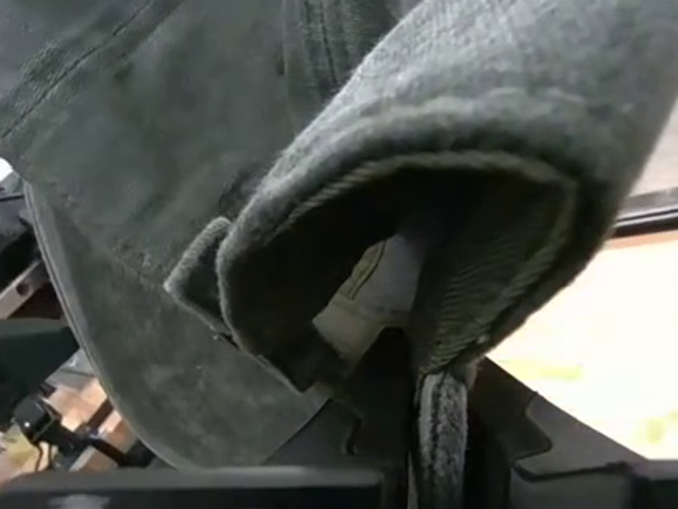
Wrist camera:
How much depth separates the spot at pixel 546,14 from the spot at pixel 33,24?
6.7 centimetres behind.
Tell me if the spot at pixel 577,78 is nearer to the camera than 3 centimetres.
No.
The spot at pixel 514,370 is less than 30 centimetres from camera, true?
No.
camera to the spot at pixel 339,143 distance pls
Around 7.1 centimetres.
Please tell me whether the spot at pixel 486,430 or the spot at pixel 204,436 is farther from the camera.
I'd go with the spot at pixel 204,436.
